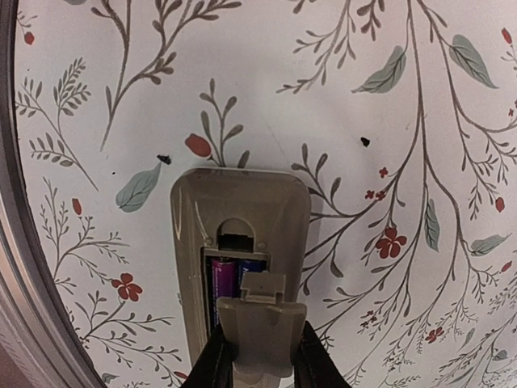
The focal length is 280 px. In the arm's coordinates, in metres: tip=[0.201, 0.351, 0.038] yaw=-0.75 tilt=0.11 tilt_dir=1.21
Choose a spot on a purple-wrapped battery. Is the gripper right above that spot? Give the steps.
Purple-wrapped battery: at (223, 267)
Spot straight below the gripper: (263, 333)
Error right in the image ≈ -0.014 m
Error up in the image ≈ 0.025 m
Image right, in the arm's axes = (cos(yaw), sin(yaw)) = (cos(-0.75), sin(-0.75)) = (0.732, -0.682)
Image up, in the arm's axes = (-sin(yaw), cos(yaw)) = (0.682, 0.732)
Move = error right * image right + error up * image up = -0.014 * (0.732, -0.682) + 0.025 * (0.682, 0.732) = (0.007, 0.028) m
Goal = tip + move = (0.201, 0.351) + (0.007, 0.028) = (0.208, 0.379) m
Distance to move = sqrt(0.007^2 + 0.028^2) = 0.029 m
Lined up (within 0.02 m)? 0.029 >= 0.02, so no
